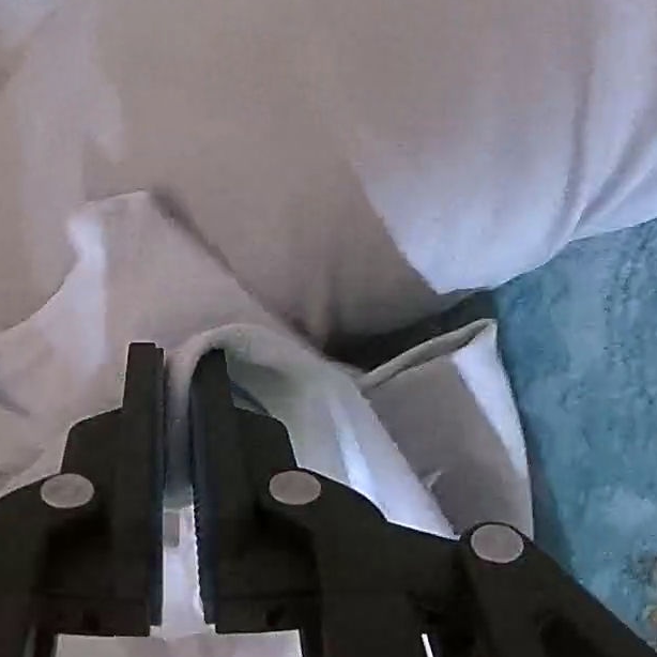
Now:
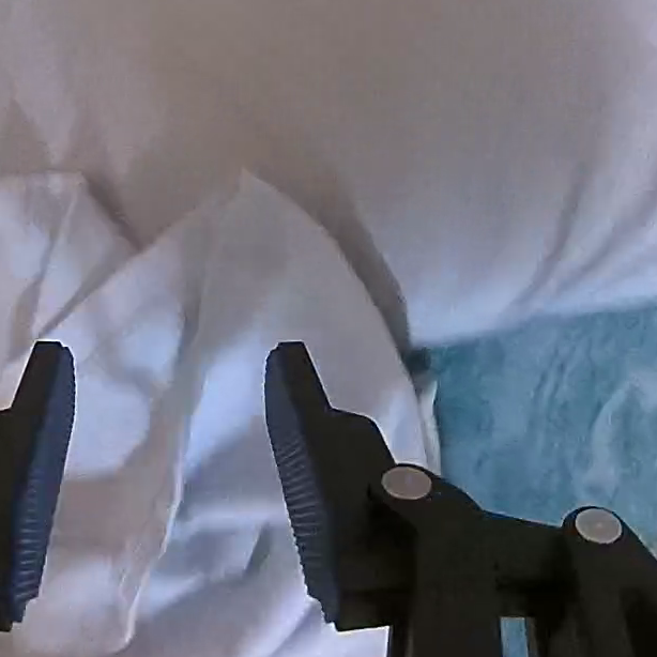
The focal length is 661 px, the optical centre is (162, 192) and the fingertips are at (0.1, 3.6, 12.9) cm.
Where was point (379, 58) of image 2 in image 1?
[378, 27]
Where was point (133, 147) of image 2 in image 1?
[188, 155]
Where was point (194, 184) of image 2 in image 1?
[241, 179]
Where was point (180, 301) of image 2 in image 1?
[245, 291]
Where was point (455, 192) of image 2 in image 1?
[471, 136]
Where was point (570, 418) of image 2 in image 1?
[645, 339]
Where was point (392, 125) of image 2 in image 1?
[400, 87]
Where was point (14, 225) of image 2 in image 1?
[100, 246]
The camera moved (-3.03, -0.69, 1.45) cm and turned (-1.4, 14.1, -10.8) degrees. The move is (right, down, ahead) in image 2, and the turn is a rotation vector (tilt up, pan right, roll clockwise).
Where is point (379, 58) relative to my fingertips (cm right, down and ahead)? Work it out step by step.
Same point in image 1: (378, 27)
Lens distortion: noticeable, but triangulation still works here
With the camera's turn undone = (378, 27) rotated by (1.4, -14.1, 10.8) degrees = (237, 45)
Disparity in x = 237 - 379 = -142 px
Pixels from centre = 237 - 162 = 75 px
Depth = (focal length · move right - pixels from centre · move ahead) / disparity = (661 · (-3.03) - 75 · 1.45) / (-142) = (-2002.83 - 108.75) / (-142) = -2111.58 / (-142) = 14.9 cm
Right of the camera ≈ 5.2 cm
Down from the camera ≈ -3.2 cm
Offset = (right, down, depth) - fingertips = (5.2, -3.2, 14.9) - (0.1, 3.6, 12.9) = (5.1, -6.8, 2.0) cm
If I closed now, would that point be between the fingertips? no
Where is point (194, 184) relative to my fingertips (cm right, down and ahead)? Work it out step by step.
Same point in image 1: (241, 179)
Lens distortion: small
With the camera's turn undone = (241, 179) rotated by (1.4, -14.1, 10.8) degrees = (81, 163)
Disparity in x = 81 - 194 = -113 px
Pixels from centre = 81 - 162 = -81 px
Depth = (focal length · move right - pixels from centre · move ahead) / disparity = (661 · (-3.03) - (-81) · 1.45) / (-113) = (-2002.83 - (-117.45)) / (-113) = -1885.38 / (-113) = 16.7 cm
Right of the camera = (x - centre x) · depth / focal length = (194 - 162) · 16.7 / 661 = 0.8 cm
Down from the camera = (y - centre y) · depth / focal length = (184 - 192) · 16.7 / 661 = -0.2 cm
Offset = (right, down, depth) - fingertips = (0.8, -0.2, 16.7) - (0.1, 3.6, 12.9) = (0.7, -3.8, 3.8) cm
If I closed now, would that point be between the fingertips? no
